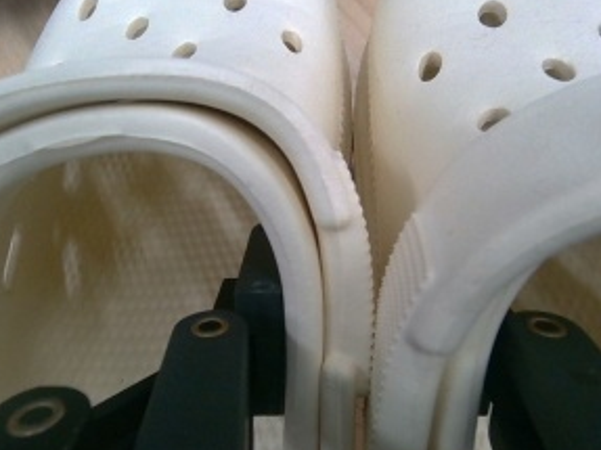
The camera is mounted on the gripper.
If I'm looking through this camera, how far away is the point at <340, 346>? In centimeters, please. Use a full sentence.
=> The camera depth at the point at <340, 346> is 7.7 centimeters.
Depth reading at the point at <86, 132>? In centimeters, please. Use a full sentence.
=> From where the picture was taken, the point at <86, 132> is about 7.4 centimeters away.
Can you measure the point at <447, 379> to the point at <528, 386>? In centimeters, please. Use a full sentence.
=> Measured point to point, the point at <447, 379> and the point at <528, 386> are 1.2 centimeters apart.
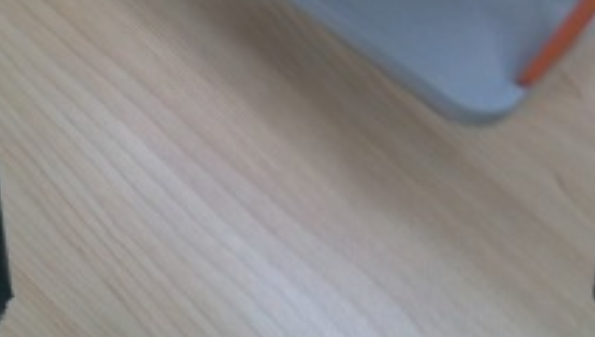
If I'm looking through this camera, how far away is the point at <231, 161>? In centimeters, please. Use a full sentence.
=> The camera depth at the point at <231, 161> is 28.1 centimeters.
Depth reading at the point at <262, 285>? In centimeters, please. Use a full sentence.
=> From where the picture was taken, the point at <262, 285> is about 25.2 centimeters away.
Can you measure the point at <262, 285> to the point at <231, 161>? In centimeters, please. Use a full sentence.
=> Measured point to point, the point at <262, 285> and the point at <231, 161> are 6.1 centimeters apart.
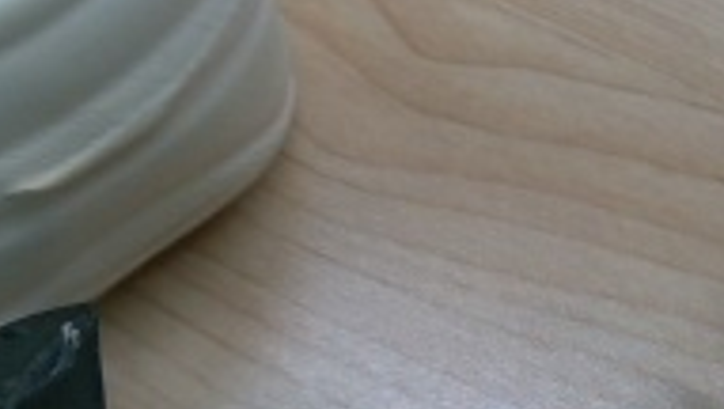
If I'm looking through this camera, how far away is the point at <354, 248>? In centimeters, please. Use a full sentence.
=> The camera depth at the point at <354, 248> is 12.8 centimeters.
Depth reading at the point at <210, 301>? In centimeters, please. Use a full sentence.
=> From where the picture was taken, the point at <210, 301> is about 12.5 centimeters away.
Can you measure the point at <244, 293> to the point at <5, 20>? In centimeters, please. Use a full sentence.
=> Measured point to point, the point at <244, 293> and the point at <5, 20> are 5.3 centimeters apart.
